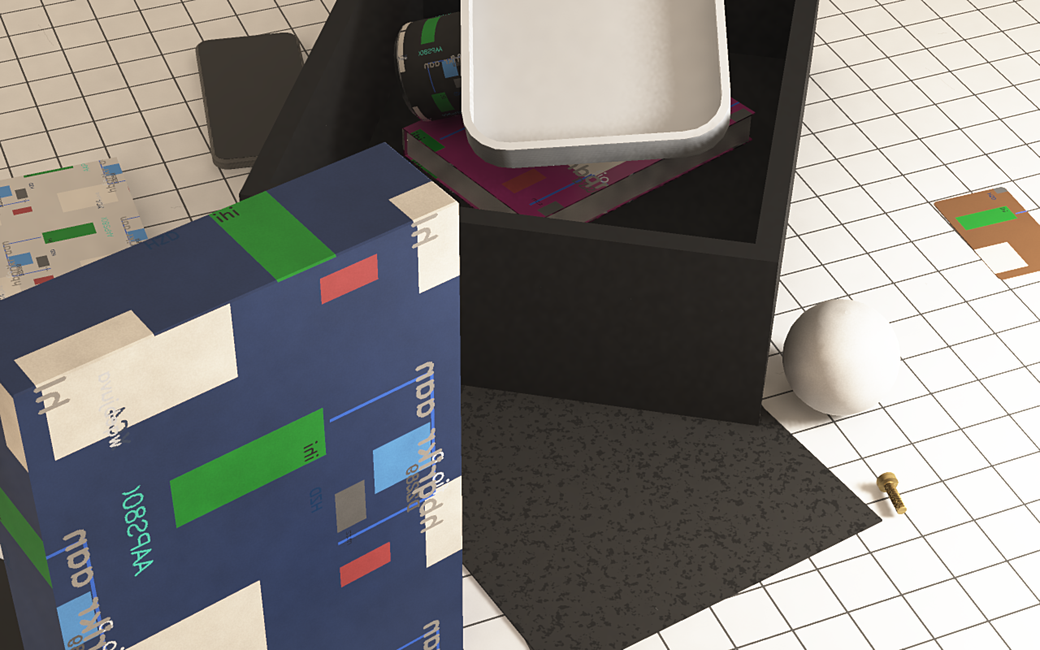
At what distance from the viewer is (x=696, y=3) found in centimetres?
123.5

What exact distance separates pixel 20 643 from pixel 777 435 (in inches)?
16.99

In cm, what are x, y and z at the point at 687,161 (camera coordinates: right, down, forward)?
(11.1, -10.9, 131.6)

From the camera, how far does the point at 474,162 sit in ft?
4.23

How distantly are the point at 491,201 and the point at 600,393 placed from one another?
0.604 feet

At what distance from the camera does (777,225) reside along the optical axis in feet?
3.56

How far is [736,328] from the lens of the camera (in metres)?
1.09

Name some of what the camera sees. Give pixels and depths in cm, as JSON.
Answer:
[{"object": "bolt", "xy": [890, 487], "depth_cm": 109.2}, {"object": "ball", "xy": [841, 357], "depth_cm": 110.3}]

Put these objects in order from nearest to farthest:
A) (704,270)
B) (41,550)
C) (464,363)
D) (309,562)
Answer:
(41,550), (309,562), (704,270), (464,363)

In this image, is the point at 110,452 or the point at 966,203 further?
the point at 966,203

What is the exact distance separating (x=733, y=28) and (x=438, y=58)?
0.26 meters

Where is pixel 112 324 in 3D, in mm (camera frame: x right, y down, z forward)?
(-156, 0, 760)

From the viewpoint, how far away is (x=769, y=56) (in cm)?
142.9

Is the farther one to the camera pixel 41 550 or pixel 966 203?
pixel 966 203

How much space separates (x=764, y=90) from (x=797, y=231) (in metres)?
0.16

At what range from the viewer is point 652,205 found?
1.29 metres

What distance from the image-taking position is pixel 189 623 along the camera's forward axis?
2.822ft

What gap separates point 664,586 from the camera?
1043 millimetres
